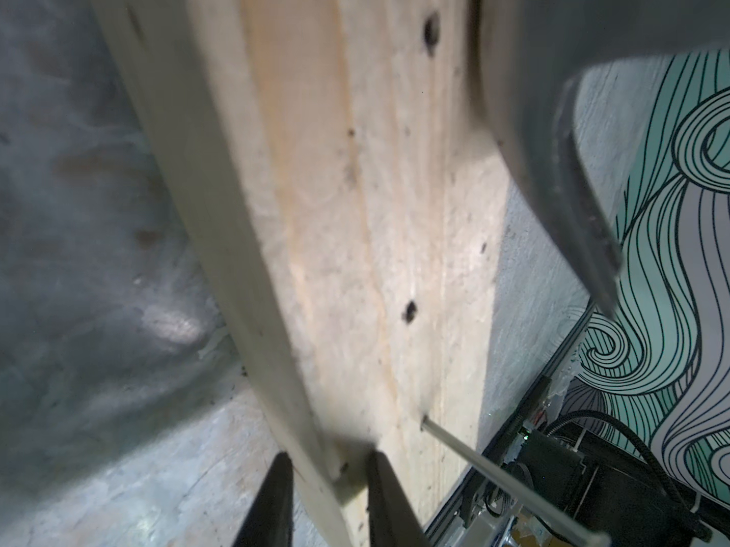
Q: distance between the spot at pixel <726, 390> and the spot at pixel <727, 94> (centimeters)? Digits only.

38.9

Is the spot at pixel <55, 426> at less than 3 centimeters from the camera? Yes or no?

No.

If I'm looking through this camera, how far away is the spot at pixel <726, 390> (centimeters)? Digits only.

56.5

I need to know which is nearer the camera, the spot at pixel <727, 94> or the spot at pixel <231, 369>.

spot at pixel <231, 369>

Can you measure the spot at pixel <231, 369> to the spot at pixel <432, 208> (centimeters)? Digits only.

7.1

Find the depth of the spot at pixel <432, 208>. Use centimeters. Digits only.

7.5

Estimate the distance from the camera to the spot at pixel <123, 296>. Use centimeters. Digits only.

7.1

